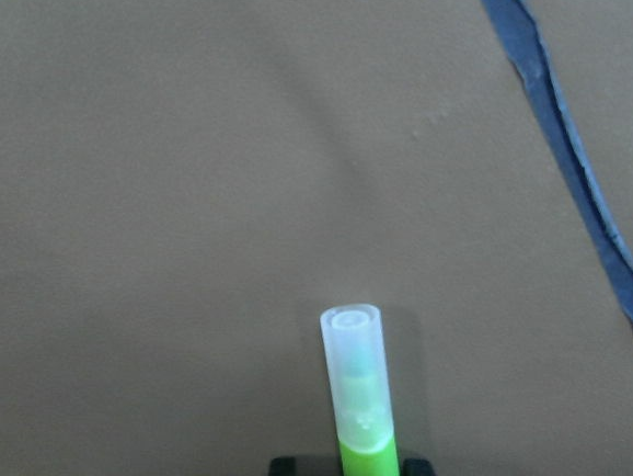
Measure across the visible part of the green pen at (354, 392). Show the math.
Physical size ~ 1.5 cm
Edges: (332, 395), (388, 388)
Size in the image = sqrt((388 - 332)**2 + (395 - 388)**2) = 56 px
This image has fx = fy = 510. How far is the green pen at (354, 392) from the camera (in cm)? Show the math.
Distance from the camera = focal length * physical size / size in the image = 510 * 1.5 / 56 = 13.7 cm
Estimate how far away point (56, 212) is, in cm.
13.2
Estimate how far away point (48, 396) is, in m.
0.14
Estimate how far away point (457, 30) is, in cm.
12.3
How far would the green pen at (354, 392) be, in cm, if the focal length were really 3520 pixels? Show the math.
Distance from the camera = focal length * physical size / size in the image = 3520 * 1.5 / 56 = 94.3 cm
